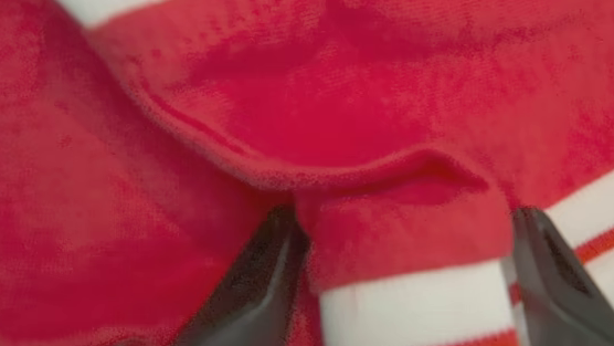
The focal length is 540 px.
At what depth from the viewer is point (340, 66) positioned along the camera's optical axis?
0.094 m

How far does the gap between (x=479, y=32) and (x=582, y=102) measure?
2.5 cm

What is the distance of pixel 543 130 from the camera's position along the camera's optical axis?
0.096 metres

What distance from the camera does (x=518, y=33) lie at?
9.5 cm

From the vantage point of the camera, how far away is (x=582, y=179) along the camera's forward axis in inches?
3.82

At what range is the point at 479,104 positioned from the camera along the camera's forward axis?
9.4 centimetres

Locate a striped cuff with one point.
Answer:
(424, 345)

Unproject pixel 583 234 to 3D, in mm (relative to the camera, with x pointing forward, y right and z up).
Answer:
(94, 51, -11)

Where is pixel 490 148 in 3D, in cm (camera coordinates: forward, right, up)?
(9.4, 3.3, 0.4)

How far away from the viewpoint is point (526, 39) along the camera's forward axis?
0.096 metres

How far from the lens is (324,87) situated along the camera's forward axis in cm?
9.3

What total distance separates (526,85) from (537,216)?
2.4 centimetres

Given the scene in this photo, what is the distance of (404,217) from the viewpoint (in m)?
0.084

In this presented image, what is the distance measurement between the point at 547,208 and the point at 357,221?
39mm

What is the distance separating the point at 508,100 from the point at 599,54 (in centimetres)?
2.2
